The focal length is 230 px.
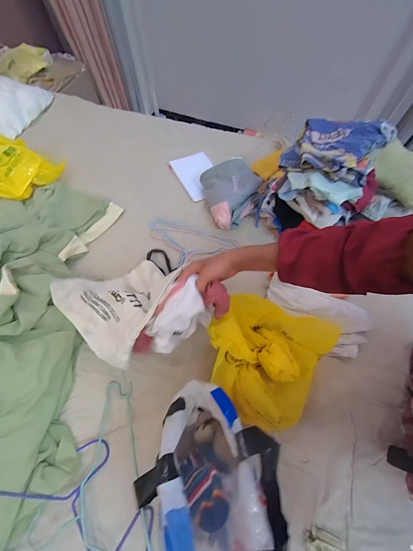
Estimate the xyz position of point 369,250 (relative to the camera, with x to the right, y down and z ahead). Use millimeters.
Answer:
(207, -31, 298)

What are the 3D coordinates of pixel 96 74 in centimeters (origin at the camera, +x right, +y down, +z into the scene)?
(-72.3, -132.1, 154.0)

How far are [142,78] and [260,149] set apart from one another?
3.800 feet

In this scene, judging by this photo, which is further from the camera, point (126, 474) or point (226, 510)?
point (126, 474)

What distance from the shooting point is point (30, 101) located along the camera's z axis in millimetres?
1016

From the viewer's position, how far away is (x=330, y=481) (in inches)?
19.43

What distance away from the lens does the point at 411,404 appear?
1.654 ft

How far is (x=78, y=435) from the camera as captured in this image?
526 millimetres

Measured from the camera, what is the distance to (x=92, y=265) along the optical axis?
2.304 feet

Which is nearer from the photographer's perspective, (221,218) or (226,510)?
(226,510)

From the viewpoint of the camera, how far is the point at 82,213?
782 millimetres

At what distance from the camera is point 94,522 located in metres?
0.46

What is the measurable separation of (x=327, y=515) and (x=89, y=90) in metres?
2.25

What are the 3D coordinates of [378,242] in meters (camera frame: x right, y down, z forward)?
(0.212, -0.041, 0.289)

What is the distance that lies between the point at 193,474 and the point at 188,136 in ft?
3.92

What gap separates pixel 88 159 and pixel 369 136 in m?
0.93

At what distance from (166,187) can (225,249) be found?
1.116 feet

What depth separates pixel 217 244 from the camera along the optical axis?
72.5 centimetres

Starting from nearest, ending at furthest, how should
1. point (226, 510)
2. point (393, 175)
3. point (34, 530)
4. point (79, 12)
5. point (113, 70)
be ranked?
point (226, 510)
point (34, 530)
point (393, 175)
point (79, 12)
point (113, 70)

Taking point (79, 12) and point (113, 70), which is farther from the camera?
point (113, 70)

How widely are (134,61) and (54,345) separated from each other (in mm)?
1759

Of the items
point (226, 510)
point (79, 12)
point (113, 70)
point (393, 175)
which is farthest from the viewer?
point (113, 70)

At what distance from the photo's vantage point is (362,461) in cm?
50.6
